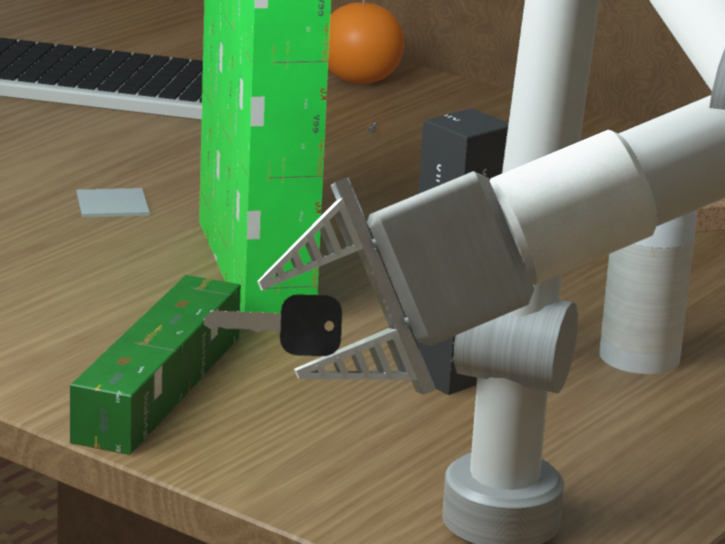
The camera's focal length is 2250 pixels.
Question: Taking depth into account, what's the distance between the key at (x=292, y=324) and the tile at (x=112, y=202)? A rough figure will do.
Answer: About 3 feet

Question: Estimate how far from the lens the tile at (x=112, y=202) is. A rough figure will do.
Answer: About 6 feet

Question: How far back from the lens is the point at (x=325, y=185)? A rough figure will do.
Answer: About 6 feet

